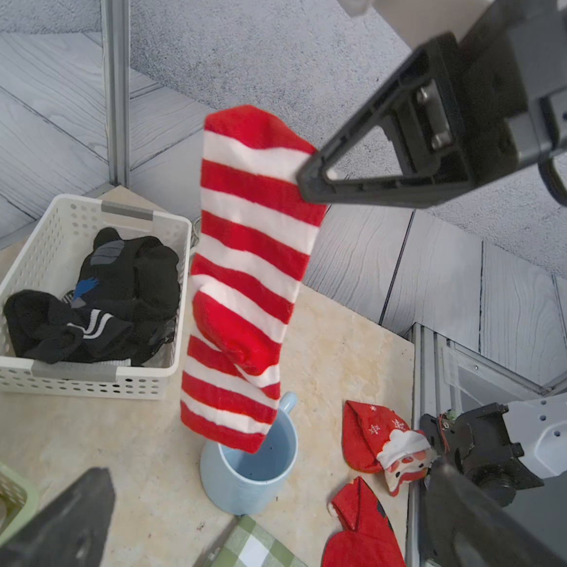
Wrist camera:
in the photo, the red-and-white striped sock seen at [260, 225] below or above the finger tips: Above
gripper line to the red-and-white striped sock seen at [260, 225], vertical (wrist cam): Up: 0.036 m
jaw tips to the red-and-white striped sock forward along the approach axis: 0.119 m
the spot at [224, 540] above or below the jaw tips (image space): Below
